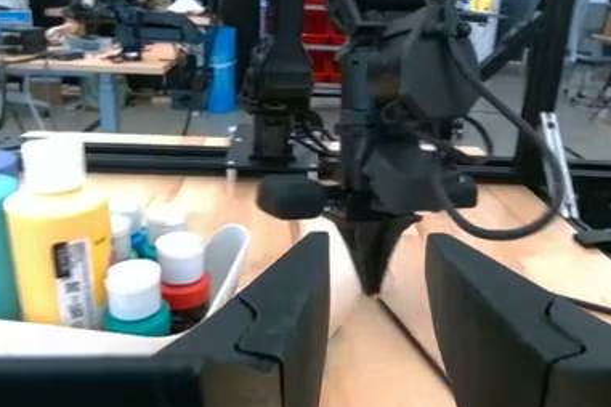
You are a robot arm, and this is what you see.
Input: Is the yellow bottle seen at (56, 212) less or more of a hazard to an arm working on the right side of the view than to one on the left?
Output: less
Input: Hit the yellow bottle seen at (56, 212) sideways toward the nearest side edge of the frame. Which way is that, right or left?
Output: left
